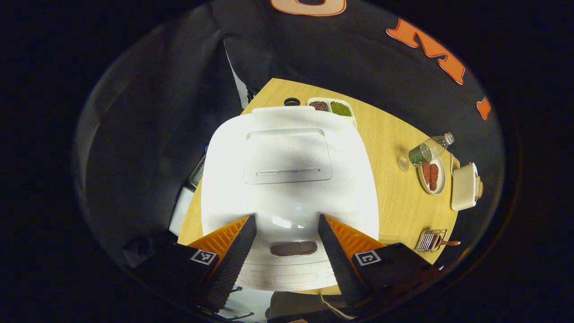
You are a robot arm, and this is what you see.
Operator: Find the distance between pixel (x=207, y=187) and the white boxy rice cooker @ (x=287, y=175). Use centimetres. Digits only.
Robot: 10.3
Operator: If I drew a straight line from pixel (x=224, y=255) to pixel (x=285, y=114), how long would it be (centimetres)? Digits only.
Robot: 21.0
Operator: How far is the white boxy rice cooker @ (x=287, y=175) from me, looking through this camera (centimetres)? Digits only.
Robot: 17.0
